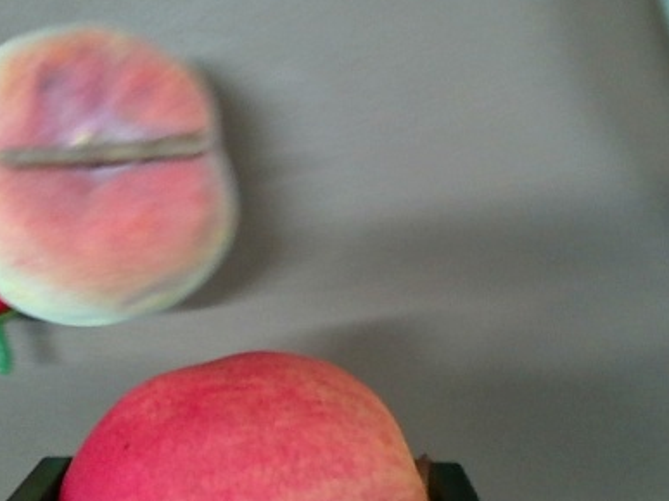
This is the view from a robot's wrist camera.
distant one of point [161, 367], point [11, 44]: point [161, 367]
depth gap point [26, 332] vs point [184, 104] (cm): 5.9
point [516, 68] depth estimate (cm): 21.5
